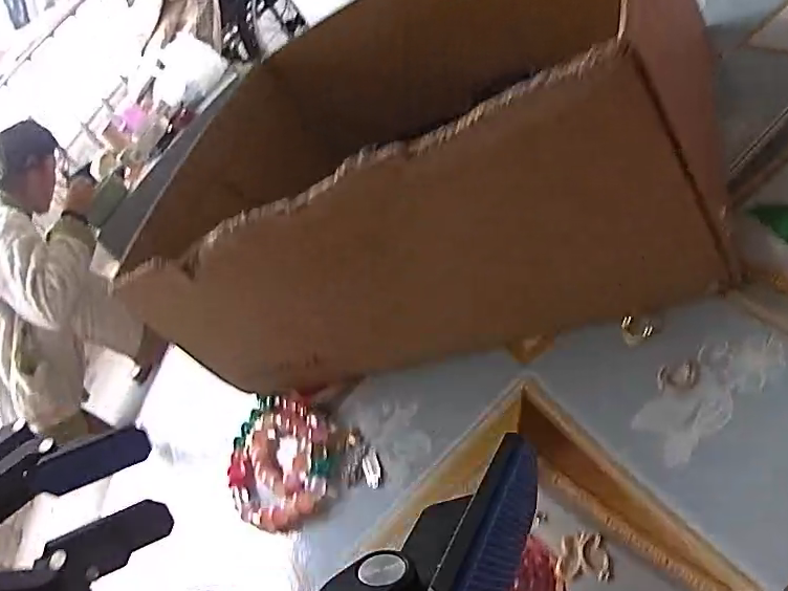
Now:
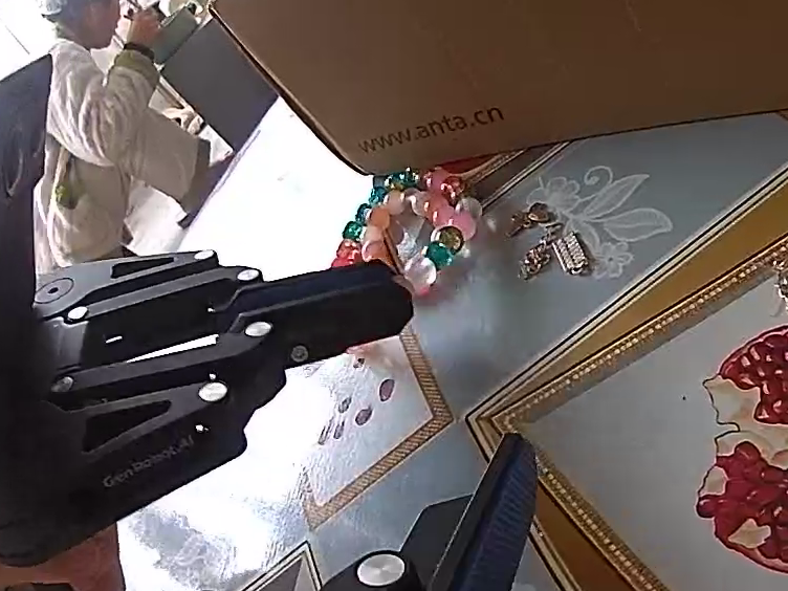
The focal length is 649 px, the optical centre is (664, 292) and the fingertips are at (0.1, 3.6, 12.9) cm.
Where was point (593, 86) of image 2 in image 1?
[373, 341]
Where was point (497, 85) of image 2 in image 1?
[315, 343]
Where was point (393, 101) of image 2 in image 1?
[251, 352]
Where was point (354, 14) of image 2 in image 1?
[205, 303]
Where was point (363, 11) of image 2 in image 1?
[210, 302]
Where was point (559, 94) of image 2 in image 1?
[354, 347]
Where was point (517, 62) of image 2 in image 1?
[319, 330]
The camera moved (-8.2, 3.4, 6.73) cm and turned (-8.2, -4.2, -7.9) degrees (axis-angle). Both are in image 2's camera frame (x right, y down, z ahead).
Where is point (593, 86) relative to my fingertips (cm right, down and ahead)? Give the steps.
Match in image 1: (373, 341)
Lens distortion: too large to triangulate
Depth by eye: about 20.0 cm
Right of the camera: about -2.3 cm
Down from the camera: about -6.6 cm
Offset = (right, down, depth) - fingertips = (-2.3, -6.6, 20.0) - (0.1, 3.6, 12.9) = (-2.4, -10.2, 7.1) cm
Would closing now pinch that exact spot? no
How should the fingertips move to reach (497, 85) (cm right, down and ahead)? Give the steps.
Match in image 1: (315, 343)
Lens distortion: too large to triangulate
Depth by eye: about 20.3 cm
Right of the camera: about -5.6 cm
Down from the camera: about -6.9 cm
Offset = (right, down, depth) - fingertips = (-5.6, -6.9, 20.3) - (0.1, 3.6, 12.9) = (-5.7, -10.5, 7.4) cm
Would closing now pinch that exact spot? no
